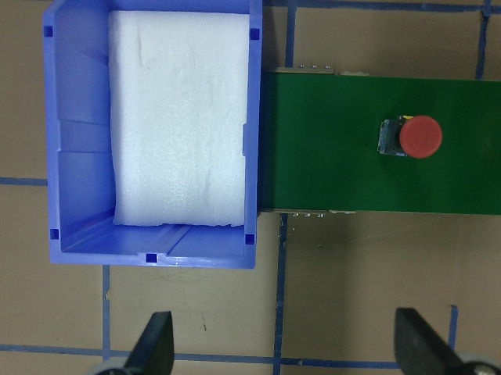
Does the end effector have to travel left to line up with the red button? Answer yes or no.
Answer:
No.
In its own camera frame, must the tool tip rise or drop to point straight at the red button?
Answer:
Up.
